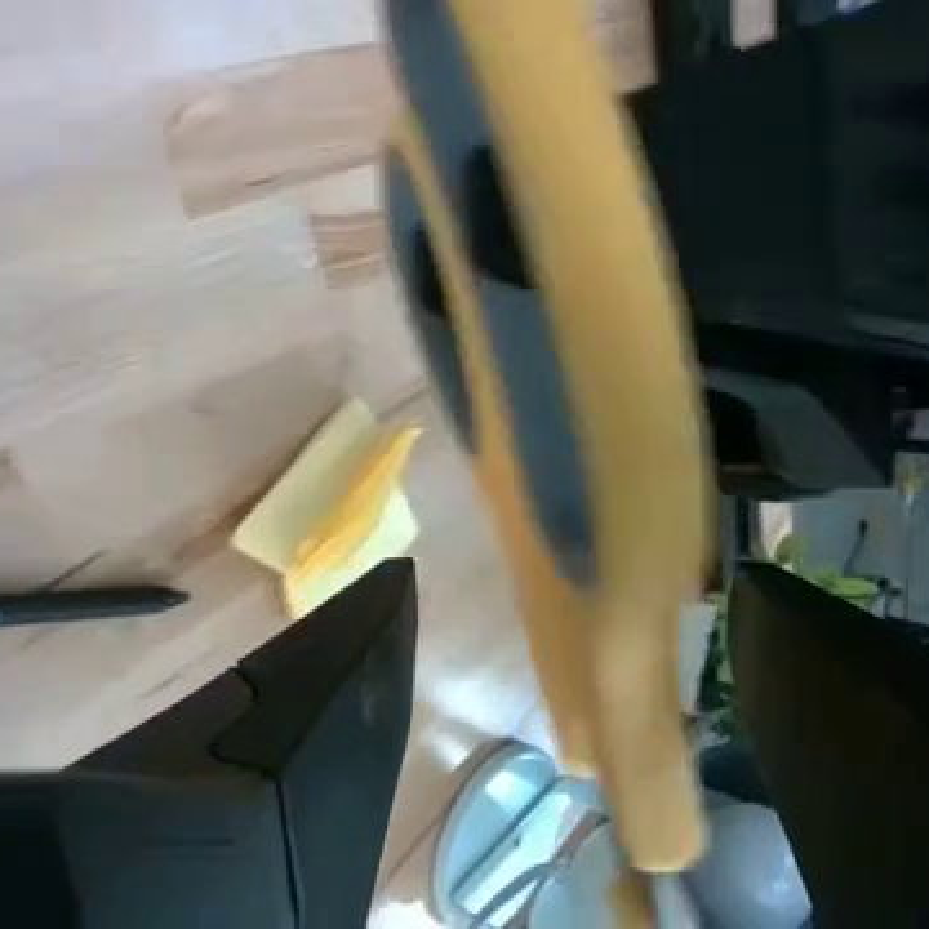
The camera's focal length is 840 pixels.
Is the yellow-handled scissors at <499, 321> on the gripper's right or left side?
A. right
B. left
B.
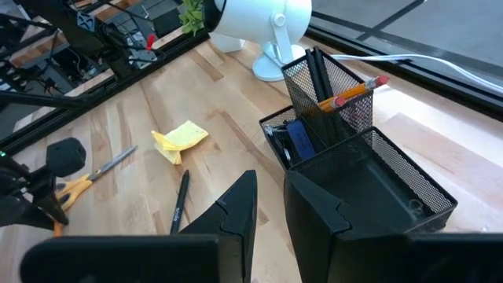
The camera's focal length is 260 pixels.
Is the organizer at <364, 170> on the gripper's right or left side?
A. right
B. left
A.
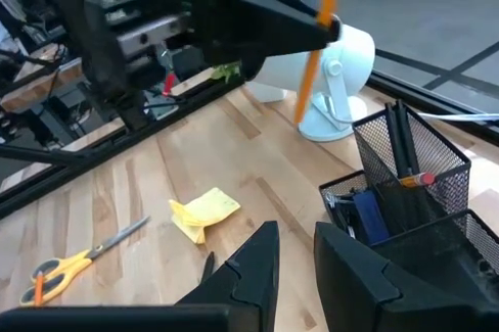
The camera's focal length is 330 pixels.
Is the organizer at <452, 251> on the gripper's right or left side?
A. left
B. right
B.
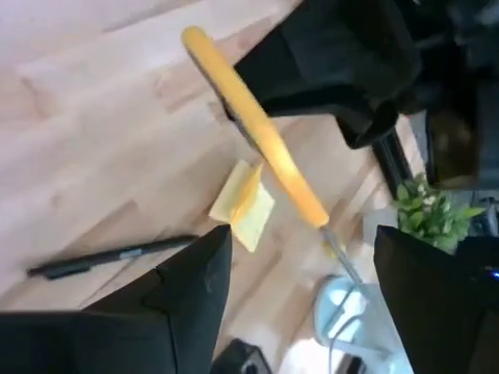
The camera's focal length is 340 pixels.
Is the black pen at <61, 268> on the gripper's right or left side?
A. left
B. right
A.
